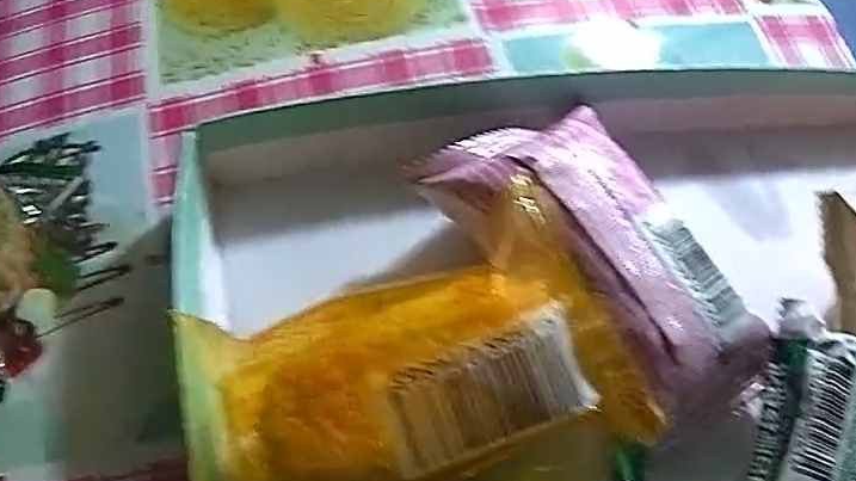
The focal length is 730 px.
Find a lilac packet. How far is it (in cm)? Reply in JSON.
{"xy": [694, 338], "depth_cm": 17.9}
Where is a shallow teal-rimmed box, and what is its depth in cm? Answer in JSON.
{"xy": [295, 203], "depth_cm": 22.4}
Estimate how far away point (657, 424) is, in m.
0.178
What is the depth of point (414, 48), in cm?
25.2
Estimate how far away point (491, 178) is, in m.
0.196
